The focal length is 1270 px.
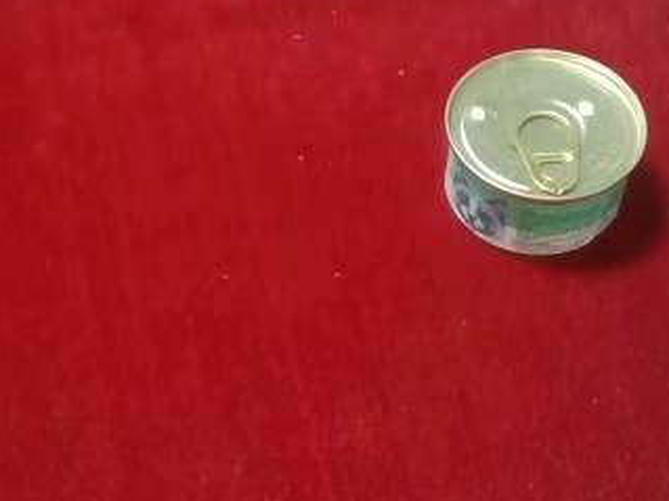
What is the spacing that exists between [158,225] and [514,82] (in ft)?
0.416

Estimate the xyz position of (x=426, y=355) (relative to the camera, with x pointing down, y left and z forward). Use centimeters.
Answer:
(3.3, -2.9, 40.2)

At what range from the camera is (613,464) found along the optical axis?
383 mm

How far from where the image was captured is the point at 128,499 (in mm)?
372

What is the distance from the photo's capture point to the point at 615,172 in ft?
1.311

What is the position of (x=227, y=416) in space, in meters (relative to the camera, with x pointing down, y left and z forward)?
(0.051, 0.033, 0.388)

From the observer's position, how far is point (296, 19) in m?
0.481

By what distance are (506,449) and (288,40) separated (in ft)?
0.586

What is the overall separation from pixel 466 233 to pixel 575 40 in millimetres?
98

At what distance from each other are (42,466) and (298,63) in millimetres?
178

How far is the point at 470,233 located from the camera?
0.428m

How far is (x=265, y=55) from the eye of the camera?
471 millimetres

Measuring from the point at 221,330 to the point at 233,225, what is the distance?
41 mm

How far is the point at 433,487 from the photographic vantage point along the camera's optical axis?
0.377 meters

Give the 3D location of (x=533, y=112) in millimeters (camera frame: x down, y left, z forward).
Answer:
(-44, -63, 412)

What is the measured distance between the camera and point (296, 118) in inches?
17.90

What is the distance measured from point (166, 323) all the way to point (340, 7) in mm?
151

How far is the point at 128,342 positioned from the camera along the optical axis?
0.402m
